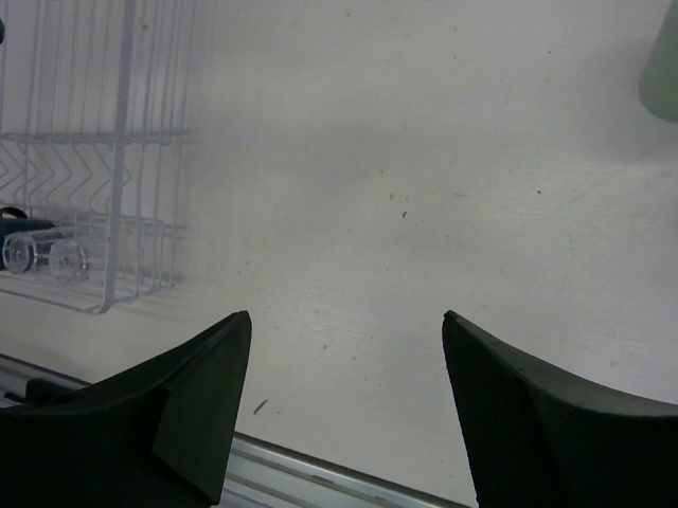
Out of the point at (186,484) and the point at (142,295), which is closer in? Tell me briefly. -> Going with the point at (186,484).
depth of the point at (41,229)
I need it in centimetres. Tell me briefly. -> Close to 50.7 cm.
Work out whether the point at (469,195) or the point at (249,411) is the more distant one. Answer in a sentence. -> The farther one is the point at (249,411).
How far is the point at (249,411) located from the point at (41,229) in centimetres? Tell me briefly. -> About 34.2 cm apart.
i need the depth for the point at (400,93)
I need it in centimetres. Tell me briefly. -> 38.4 cm.
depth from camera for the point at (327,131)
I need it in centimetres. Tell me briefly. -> Estimated at 41.2 cm.
